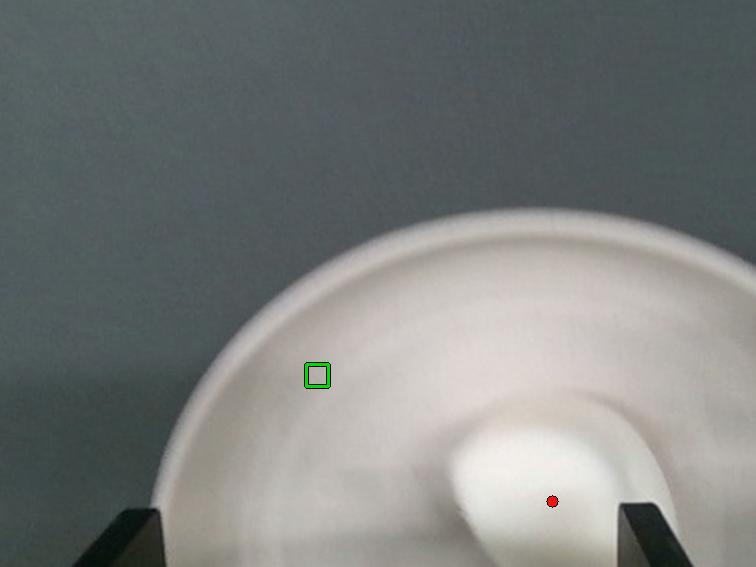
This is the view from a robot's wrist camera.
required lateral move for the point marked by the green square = Left
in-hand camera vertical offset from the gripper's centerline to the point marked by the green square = 3 cm up
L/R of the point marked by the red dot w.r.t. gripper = Right
